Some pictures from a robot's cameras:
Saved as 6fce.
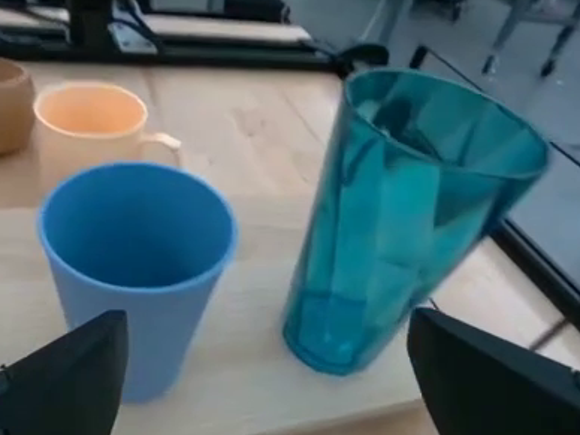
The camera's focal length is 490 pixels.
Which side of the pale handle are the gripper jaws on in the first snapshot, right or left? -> right
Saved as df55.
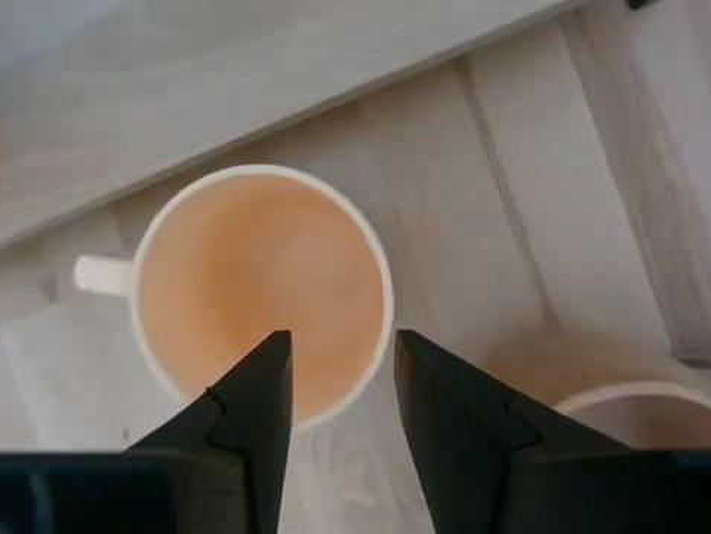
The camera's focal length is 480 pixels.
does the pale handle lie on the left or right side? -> left
